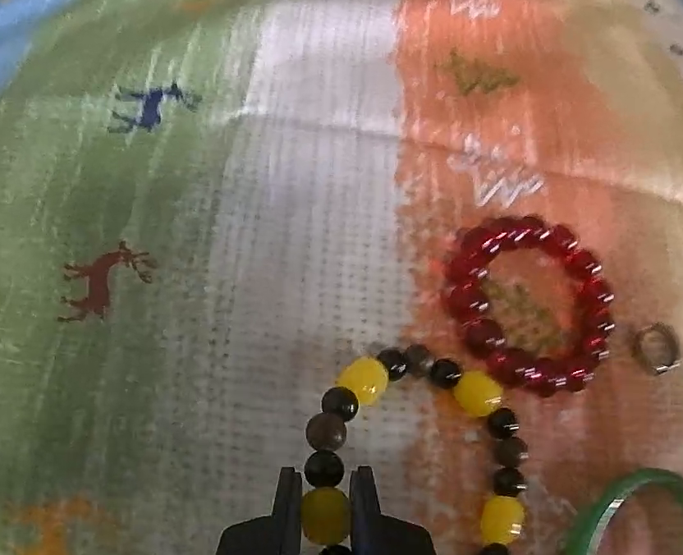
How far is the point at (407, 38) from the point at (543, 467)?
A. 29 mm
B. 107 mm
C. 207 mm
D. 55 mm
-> C. 207 mm
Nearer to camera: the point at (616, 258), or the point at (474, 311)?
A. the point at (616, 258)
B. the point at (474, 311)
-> B. the point at (474, 311)
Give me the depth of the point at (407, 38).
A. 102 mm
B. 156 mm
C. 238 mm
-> C. 238 mm
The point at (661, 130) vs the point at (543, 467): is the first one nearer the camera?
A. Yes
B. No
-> B. No
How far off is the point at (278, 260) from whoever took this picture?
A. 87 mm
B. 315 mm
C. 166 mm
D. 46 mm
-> C. 166 mm
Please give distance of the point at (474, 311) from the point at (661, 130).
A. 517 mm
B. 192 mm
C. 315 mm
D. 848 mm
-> B. 192 mm
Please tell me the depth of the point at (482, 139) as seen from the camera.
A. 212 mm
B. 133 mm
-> A. 212 mm
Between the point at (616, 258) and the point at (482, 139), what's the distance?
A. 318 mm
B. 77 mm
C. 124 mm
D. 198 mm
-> B. 77 mm
